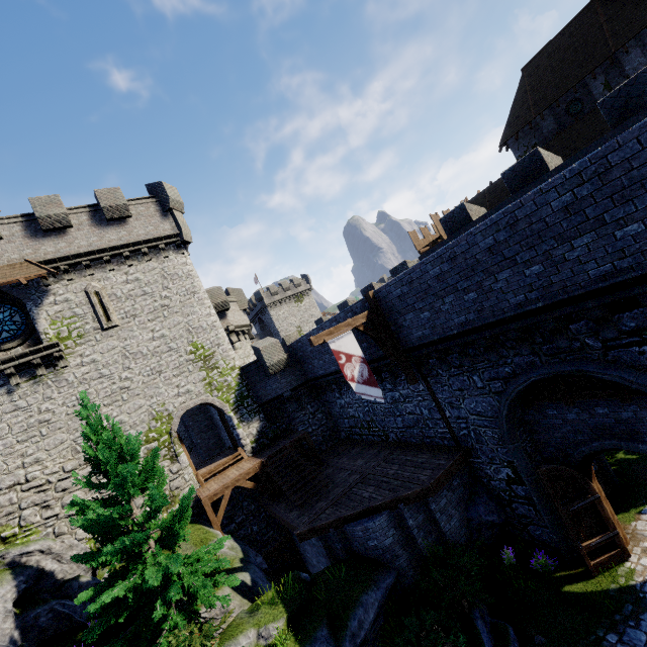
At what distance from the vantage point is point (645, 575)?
9250 mm

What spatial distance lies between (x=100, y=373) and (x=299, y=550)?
13.7 m

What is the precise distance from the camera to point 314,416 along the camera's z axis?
20.7m

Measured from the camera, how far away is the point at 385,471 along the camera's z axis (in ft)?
44.6

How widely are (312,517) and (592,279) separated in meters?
12.2

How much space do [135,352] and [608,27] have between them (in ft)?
134

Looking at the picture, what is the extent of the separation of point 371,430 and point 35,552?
14.3 m

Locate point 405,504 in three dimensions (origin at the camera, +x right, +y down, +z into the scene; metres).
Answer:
(2.89, 6.37, 11.35)

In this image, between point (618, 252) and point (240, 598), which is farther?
point (240, 598)

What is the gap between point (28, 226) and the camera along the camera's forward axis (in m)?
17.0

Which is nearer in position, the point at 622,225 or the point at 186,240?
the point at 622,225

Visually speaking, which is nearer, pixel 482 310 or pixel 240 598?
pixel 482 310

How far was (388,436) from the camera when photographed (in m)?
16.5

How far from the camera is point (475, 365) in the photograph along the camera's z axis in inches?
428

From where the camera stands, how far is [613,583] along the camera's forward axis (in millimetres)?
9438

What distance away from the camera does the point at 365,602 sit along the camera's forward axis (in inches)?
379

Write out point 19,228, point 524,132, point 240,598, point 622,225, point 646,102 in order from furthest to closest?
point 524,132 > point 19,228 > point 240,598 > point 646,102 > point 622,225

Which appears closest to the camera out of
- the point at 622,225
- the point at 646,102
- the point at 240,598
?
the point at 622,225

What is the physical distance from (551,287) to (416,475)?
819 centimetres

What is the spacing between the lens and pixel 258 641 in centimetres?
891

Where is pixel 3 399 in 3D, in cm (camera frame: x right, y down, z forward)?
(-1489, 355, 1505)

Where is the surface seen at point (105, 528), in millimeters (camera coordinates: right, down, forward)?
(-6187, 5814, 9188)

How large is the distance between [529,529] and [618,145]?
478 inches
